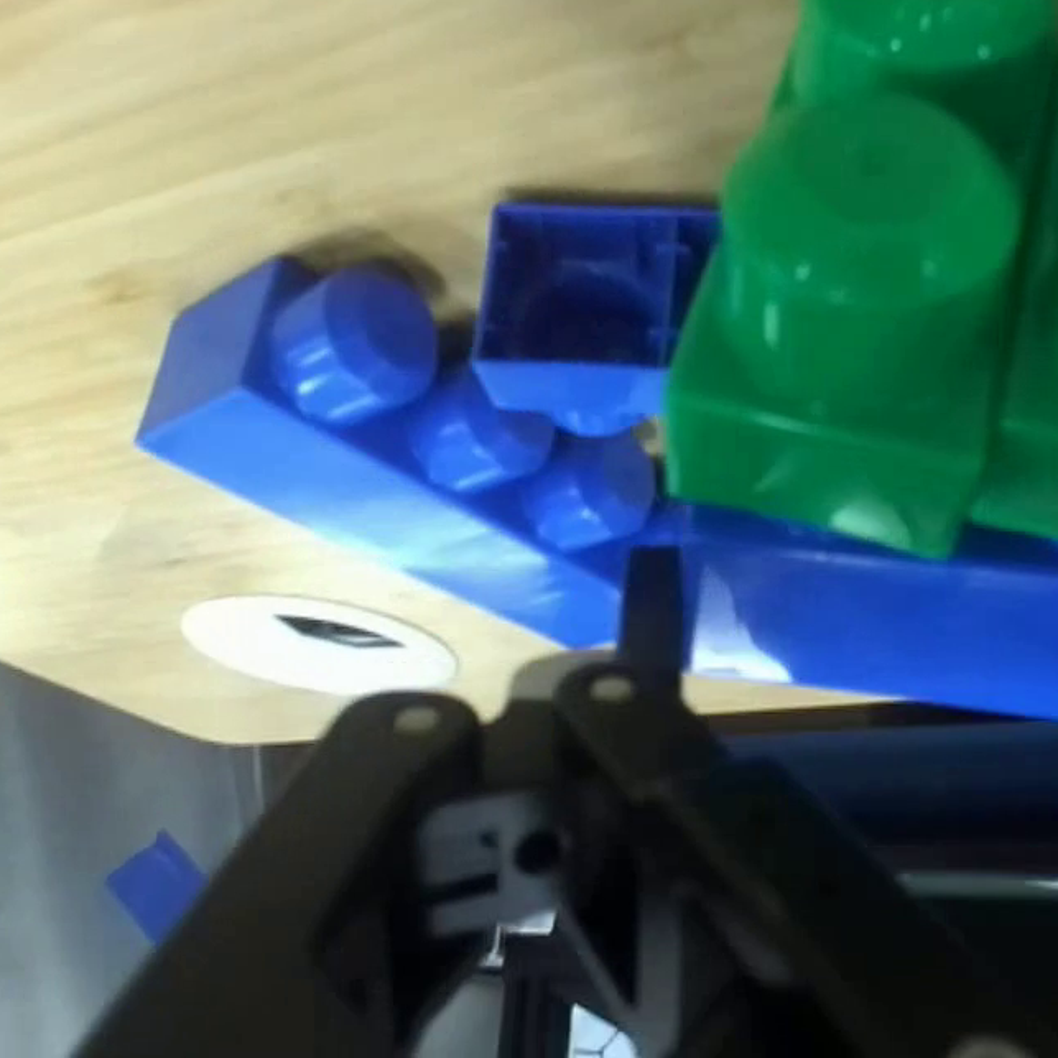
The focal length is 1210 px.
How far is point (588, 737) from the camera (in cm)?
11.4
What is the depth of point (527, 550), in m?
0.26
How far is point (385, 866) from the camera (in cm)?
9.5
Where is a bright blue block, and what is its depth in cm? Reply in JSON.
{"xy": [596, 265], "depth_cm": 21.7}
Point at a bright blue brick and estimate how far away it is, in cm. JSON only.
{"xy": [310, 413], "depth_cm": 22.3}
